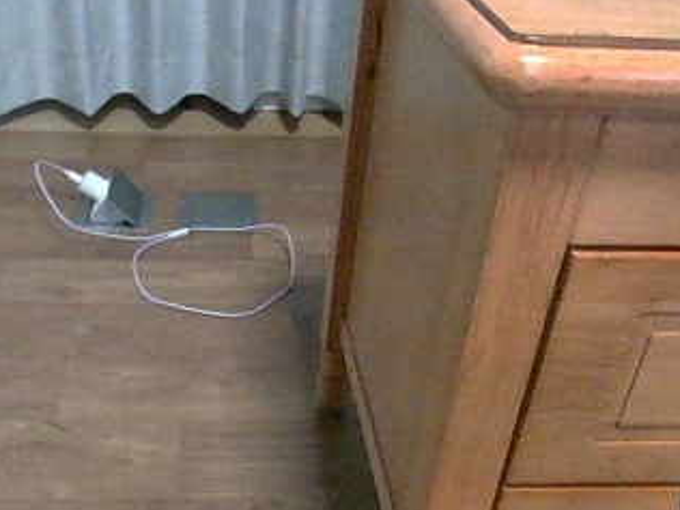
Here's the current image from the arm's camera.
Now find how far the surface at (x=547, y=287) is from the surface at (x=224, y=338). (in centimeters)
They're about 68.8 cm apart.
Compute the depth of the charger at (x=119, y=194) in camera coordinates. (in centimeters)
132.2 cm from the camera.
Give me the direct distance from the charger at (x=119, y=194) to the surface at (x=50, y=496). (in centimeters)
Around 62.4 cm.
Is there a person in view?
No, there's no person in view.
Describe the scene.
A wooden desk with drawers stands on the right, on a wood-look floor. To the left, a white charger is plugged into a pop-up floor socket, with its white cable looped on the floor. A light grey-blue curtain hangs in the background.
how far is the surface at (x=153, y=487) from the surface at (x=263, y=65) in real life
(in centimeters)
They're about 97.0 cm apart.
